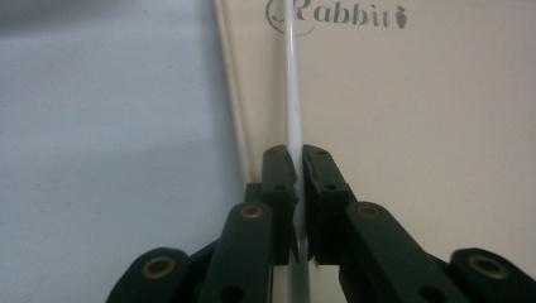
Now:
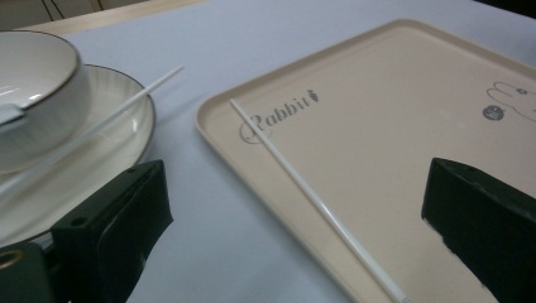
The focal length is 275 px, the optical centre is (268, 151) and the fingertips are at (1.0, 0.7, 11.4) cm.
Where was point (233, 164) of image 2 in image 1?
[226, 38]
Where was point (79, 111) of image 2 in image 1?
out of view
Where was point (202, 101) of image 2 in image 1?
out of view
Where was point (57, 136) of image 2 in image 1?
out of view
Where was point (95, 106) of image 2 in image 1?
out of view
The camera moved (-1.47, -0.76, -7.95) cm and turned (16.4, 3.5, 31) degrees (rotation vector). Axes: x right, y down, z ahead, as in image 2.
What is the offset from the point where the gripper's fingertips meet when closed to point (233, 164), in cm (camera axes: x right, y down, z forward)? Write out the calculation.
Same point in image 1: (226, 38)
Lens distortion: small
With the camera's turn undone = (226, 38) rotated by (-16.4, -3.5, -31) degrees = (182, 157)
Shift in x = 182 - 233 = -51 px
Pixels from centre = 182 - 268 = -86 px
Depth = (focal length * move right - pixels from centre * move ahead) / shift = (275 * (-1.47) - (-86) * (-7.95)) / (-51) = (-404.25 - 683.7) / (-51) = -1087.95 / (-51) = 21.3 cm
Right of the camera = (x - centre x) * depth / focal length = (233 - 268) * 21.3 / 275 = -2.7 cm
Down from the camera = (y - centre y) * depth / focal length = (164 - 151) * 21.3 / 275 = 1.0 cm
Offset = (right, down, depth) - fingertips = (-2.7, 1.0, 21.3) - (1.0, 0.7, 11.4) = (-3.7, 0.3, 9.9) cm
Between the fingers? no
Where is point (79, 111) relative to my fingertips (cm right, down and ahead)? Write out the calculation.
Same point in image 1: out of view, so can't triangulate
Depth by eye ~ 18.4 cm
Right of the camera ~ -12.8 cm
Down from the camera ~ -2.7 cm
Offset = (right, down, depth) - fingertips = (-12.8, -2.7, 18.4) - (1.0, 0.7, 11.4) = (-13.8, -3.4, 7.0) cm
Between the fingers? no
